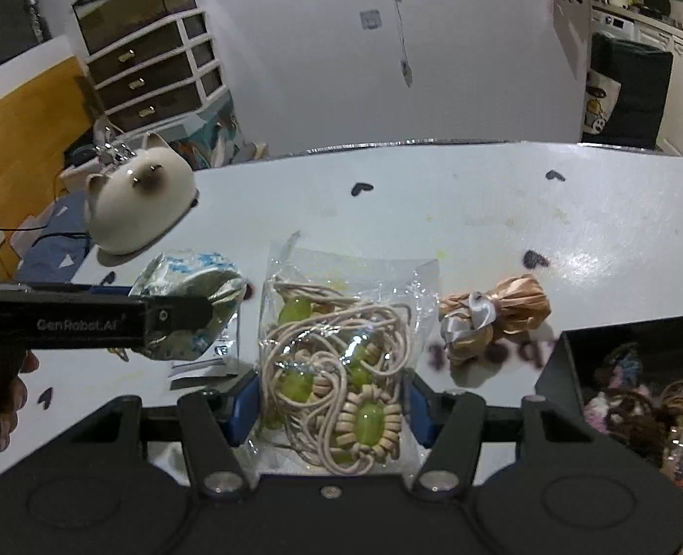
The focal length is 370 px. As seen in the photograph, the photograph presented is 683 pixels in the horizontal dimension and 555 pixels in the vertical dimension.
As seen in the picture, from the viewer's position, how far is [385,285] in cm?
14.8

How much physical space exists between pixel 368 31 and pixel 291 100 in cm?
32.7

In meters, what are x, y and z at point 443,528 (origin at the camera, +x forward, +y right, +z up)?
(0.044, 0.015, -0.037)

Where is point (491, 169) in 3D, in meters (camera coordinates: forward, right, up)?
(0.437, 0.196, 0.141)

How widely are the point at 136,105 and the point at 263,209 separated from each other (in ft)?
2.407

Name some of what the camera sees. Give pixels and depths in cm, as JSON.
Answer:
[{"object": "black box", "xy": [643, 387], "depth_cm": 16.7}, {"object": "white table", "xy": [425, 209], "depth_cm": 39.9}]

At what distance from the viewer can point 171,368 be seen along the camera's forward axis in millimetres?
304

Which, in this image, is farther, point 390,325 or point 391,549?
point 390,325

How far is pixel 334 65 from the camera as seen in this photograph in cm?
96.1

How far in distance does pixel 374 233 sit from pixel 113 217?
12.93 inches

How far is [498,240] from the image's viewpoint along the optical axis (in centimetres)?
34.6

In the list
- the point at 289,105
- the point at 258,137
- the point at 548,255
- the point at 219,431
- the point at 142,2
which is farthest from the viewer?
the point at 258,137

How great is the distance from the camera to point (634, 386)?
16.7 centimetres

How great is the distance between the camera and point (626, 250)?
30.4cm

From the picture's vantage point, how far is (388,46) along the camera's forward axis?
0.899m

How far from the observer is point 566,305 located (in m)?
0.279

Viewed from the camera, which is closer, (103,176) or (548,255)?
(548,255)

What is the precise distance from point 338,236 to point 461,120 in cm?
86.1
